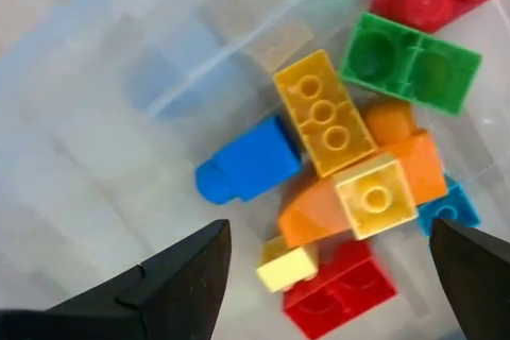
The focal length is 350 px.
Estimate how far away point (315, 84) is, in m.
0.184
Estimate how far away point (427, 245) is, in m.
0.238
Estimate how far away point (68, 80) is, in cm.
20.6
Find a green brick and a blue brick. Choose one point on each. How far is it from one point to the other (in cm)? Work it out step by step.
Green brick: pixel (406, 64), depth ≈ 16.7 cm
Blue brick: pixel (257, 160), depth ≈ 18.4 cm
Gap across the image ≈ 8.7 cm
Depth gap = 18.4 − 16.7 = 1.7 cm
Distance = √(gap across the image² + depth gap²) = √(8.7² + 1.7²) = 8.9 cm
